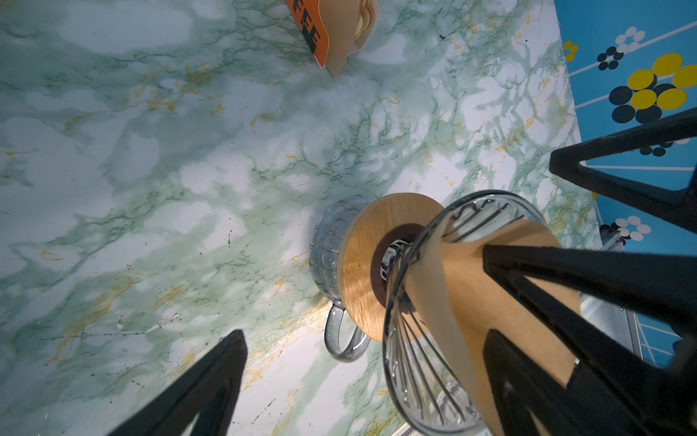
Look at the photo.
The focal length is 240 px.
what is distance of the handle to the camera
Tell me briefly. Maybe 0.273 meters.
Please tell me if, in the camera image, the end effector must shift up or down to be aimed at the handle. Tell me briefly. Down, toward the handle.
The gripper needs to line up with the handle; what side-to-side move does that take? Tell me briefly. About 0.005 meters to the left.
